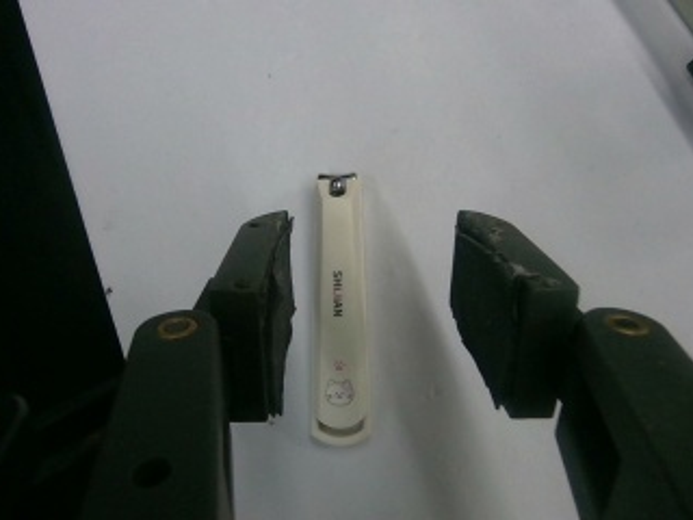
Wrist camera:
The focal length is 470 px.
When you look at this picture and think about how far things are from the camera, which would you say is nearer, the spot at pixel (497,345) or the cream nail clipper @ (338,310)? Pretty sure it's the spot at pixel (497,345).
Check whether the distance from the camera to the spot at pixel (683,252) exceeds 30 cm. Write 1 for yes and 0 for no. 0
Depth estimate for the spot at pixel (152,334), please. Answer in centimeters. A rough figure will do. Roughly 7 cm from the viewpoint.
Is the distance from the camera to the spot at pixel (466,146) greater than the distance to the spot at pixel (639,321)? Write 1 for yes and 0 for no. 1
